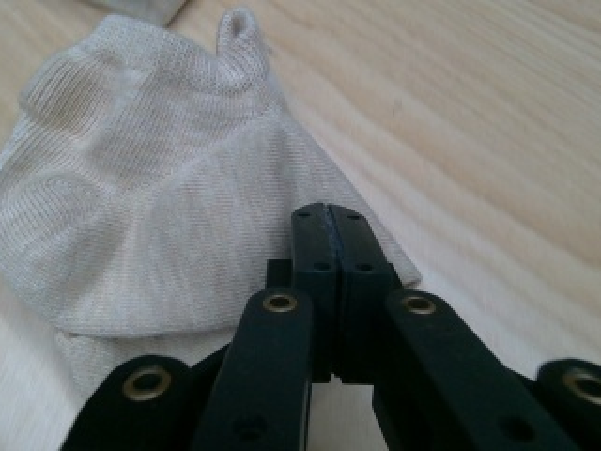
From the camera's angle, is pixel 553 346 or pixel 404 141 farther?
pixel 404 141

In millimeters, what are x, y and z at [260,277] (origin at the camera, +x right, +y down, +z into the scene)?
(-10, 12, 98)

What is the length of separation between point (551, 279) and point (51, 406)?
0.137 metres

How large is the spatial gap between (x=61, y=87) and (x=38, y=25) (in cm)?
5.6

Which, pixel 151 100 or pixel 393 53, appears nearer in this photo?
pixel 151 100

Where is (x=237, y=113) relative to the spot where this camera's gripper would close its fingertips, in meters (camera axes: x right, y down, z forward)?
(-0.025, -0.042, 0.010)

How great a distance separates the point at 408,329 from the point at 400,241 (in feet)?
0.183

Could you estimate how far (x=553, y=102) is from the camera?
15.3 centimetres

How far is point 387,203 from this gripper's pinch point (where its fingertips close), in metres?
0.029

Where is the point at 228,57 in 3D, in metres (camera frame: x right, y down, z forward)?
(-0.023, -0.054, 0.130)

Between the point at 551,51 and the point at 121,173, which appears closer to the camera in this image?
the point at 121,173

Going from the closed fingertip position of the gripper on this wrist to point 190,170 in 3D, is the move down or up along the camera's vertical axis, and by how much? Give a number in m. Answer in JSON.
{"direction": "up", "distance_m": 0.023}

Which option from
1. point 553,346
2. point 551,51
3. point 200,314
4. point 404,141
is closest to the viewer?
point 200,314

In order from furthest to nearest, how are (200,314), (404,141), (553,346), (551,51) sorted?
1. (551,51)
2. (404,141)
3. (553,346)
4. (200,314)

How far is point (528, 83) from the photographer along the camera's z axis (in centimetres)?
15.5

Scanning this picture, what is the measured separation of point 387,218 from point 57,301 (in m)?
0.089

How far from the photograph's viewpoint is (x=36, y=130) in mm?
103

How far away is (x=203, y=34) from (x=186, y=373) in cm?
12.0

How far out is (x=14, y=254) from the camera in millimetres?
87

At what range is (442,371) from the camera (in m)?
0.058

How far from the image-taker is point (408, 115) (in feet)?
0.464

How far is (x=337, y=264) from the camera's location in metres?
0.084

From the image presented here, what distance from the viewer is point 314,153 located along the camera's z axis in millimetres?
115

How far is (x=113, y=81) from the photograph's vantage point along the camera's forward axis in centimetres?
11.4

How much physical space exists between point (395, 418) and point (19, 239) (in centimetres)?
8.7

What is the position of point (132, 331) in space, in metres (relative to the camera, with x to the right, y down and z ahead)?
(-0.036, 0.023, 0.086)

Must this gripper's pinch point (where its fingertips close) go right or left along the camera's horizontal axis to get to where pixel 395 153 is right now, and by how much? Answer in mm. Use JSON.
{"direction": "right", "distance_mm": 25}
